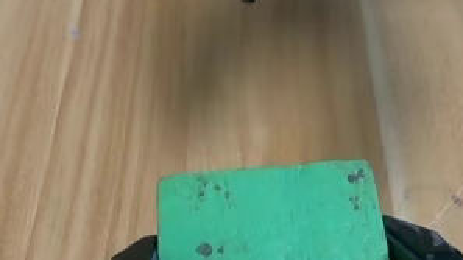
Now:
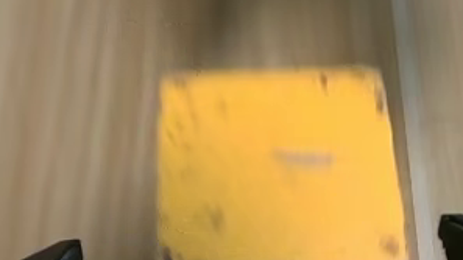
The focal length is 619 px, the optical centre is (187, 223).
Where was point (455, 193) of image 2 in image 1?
hidden
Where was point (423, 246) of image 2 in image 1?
out of view
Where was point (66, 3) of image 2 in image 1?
[55, 74]
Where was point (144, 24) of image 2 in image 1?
[131, 94]
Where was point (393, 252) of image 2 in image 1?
moved
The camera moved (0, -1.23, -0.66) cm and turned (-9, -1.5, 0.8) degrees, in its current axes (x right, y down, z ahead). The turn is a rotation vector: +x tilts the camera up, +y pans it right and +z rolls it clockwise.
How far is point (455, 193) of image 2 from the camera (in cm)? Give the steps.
Match in image 1: hidden, so can't triangulate
Depth by eye ~ 22.8 cm
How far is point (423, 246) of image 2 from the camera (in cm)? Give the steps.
Match in image 1: out of view, so can't triangulate
Depth by eye ~ 22.1 cm
